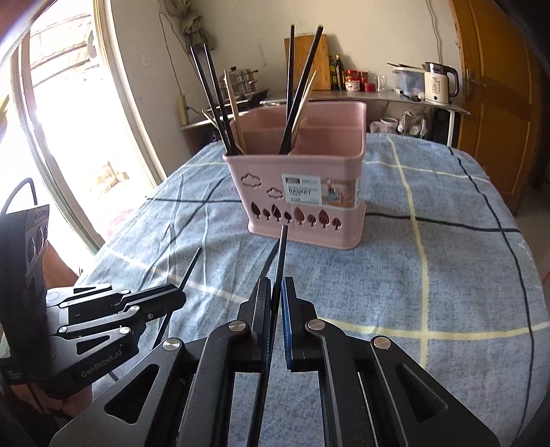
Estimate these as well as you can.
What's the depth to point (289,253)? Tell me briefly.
The distance from the camera to point (289,253) is 0.235 m.
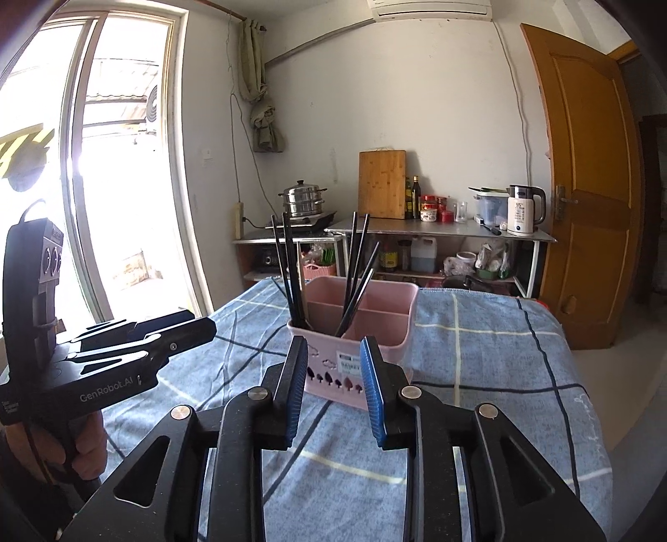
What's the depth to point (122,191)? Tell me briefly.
The distance from the camera to point (122,191) is 2.457 m.
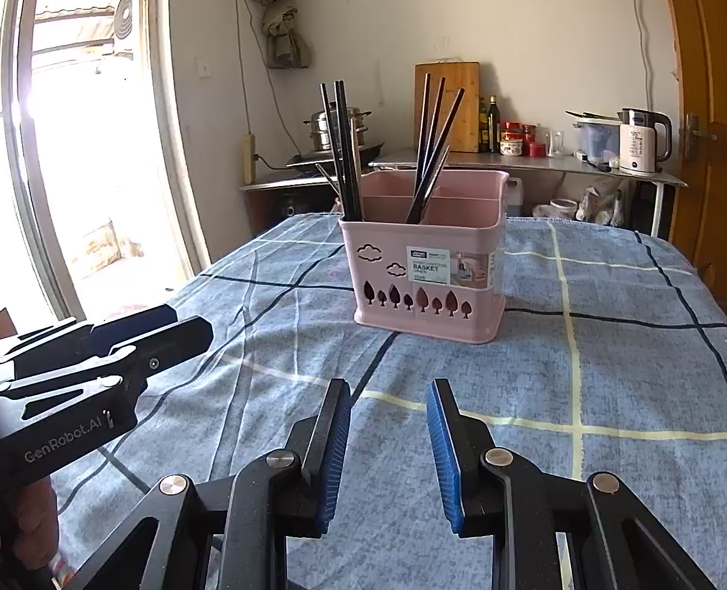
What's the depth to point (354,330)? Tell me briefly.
The distance from the camera to point (354,330) is 0.350 m.
